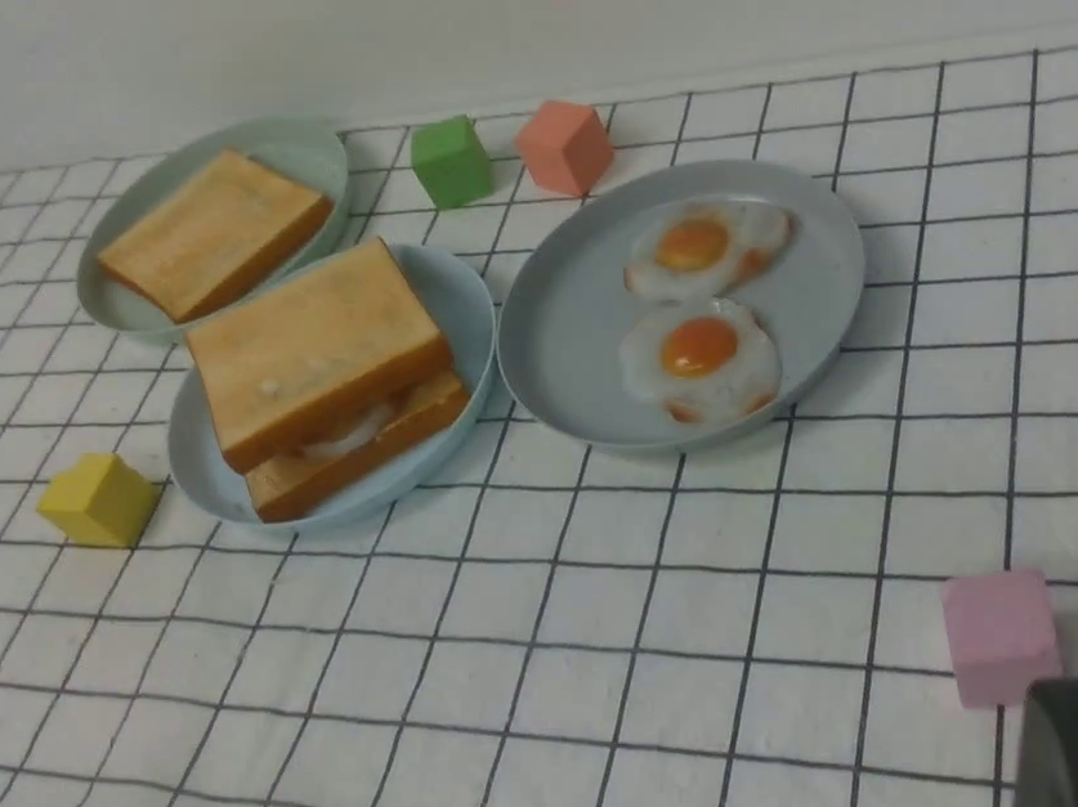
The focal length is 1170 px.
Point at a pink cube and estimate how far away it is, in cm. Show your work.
Position in the image: (1002, 637)
Edges: (993, 574), (1014, 705)
Size in pixels = √((1014 - 993)² + (705 - 574)²) = 133 px
Physical size ≈ 4.7 cm
Depth = focal length · physical size / size in pixels = 1170 · 4.7 / 133 = 41.3 cm
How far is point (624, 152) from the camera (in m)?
0.668
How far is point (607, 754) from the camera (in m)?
0.454
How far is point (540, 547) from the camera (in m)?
0.524
